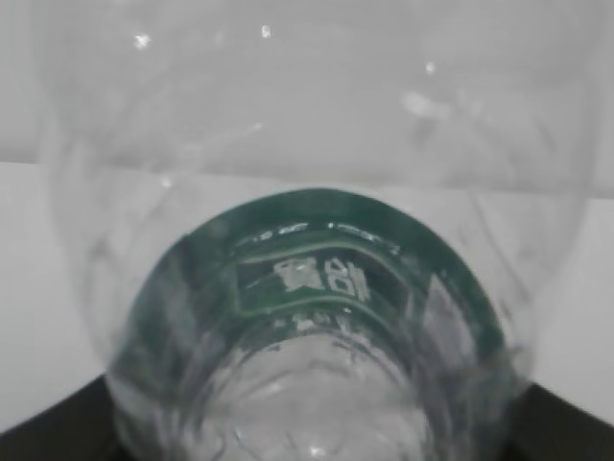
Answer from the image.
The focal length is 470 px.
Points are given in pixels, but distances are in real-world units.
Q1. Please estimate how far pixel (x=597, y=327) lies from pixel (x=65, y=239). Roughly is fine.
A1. roughly 14 inches

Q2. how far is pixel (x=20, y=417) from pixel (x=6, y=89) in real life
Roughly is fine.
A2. roughly 13 inches

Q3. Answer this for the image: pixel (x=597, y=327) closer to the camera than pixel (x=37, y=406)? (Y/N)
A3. N

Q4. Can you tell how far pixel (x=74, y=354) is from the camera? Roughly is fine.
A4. Close to 10 inches.

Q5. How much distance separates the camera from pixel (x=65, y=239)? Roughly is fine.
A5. I'd say 13 inches.

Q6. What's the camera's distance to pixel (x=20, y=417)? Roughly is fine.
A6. Around 9 inches.

